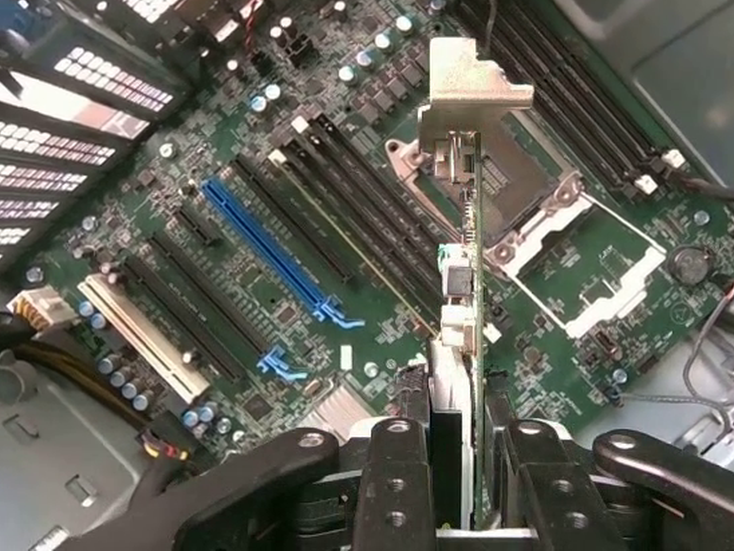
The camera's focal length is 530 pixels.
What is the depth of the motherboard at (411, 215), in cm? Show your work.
Physical size ≈ 30.2 cm
Endpoints: (192, 432), (585, 45)
Size in the image = √((585 - 192)² + (432 - 45)²) = 552 px
Depth = focal length · physical size / size in the image = 530 · 30.2 / 552 = 29.0 cm
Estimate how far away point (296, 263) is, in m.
0.290
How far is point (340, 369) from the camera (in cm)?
29.4
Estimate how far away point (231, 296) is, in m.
0.291
